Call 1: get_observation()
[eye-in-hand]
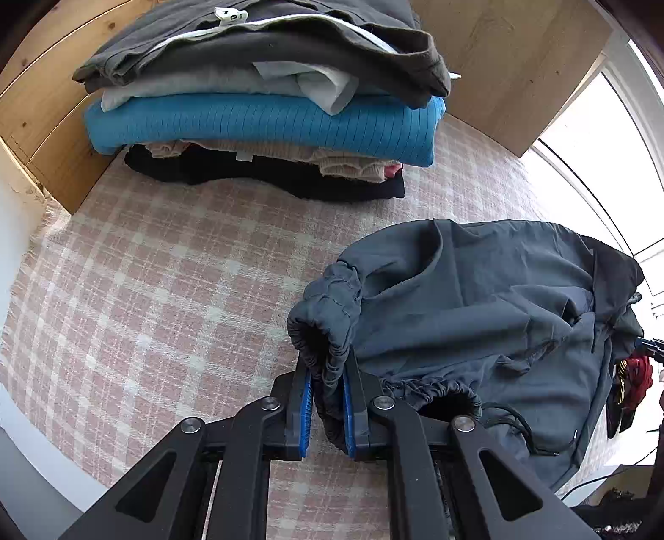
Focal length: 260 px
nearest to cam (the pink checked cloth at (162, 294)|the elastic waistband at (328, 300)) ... The elastic waistband.
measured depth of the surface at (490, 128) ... 34.2cm.
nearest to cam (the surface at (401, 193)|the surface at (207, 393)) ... The surface at (207, 393).
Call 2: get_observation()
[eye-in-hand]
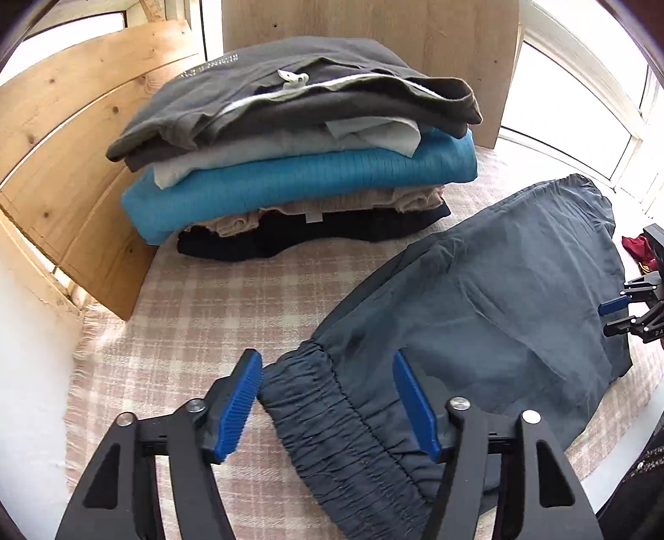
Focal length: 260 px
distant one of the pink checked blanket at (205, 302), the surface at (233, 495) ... The pink checked blanket at (205, 302).
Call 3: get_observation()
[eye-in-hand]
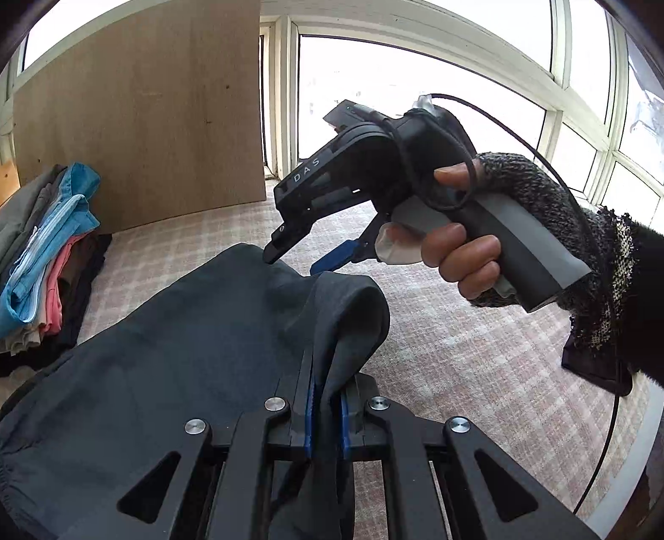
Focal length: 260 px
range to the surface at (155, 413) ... 14.2cm.
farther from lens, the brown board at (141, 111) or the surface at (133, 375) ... The brown board at (141, 111).
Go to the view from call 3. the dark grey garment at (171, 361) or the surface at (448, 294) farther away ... The surface at (448, 294).
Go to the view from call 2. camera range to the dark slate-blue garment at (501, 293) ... 20.4cm.
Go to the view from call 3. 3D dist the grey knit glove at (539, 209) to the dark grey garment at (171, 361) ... 28.3cm.
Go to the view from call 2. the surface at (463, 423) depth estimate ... 5.9cm.
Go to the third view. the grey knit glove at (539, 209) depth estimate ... 11.0cm.
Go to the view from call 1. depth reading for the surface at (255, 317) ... 17.5cm.
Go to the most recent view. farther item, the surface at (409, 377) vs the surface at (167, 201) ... The surface at (167, 201).
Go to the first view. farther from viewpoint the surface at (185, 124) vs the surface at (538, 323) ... The surface at (538, 323).
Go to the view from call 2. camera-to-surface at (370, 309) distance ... 17.3cm.
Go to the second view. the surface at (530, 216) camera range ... 29.2cm.
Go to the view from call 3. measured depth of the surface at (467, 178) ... 13.7cm.
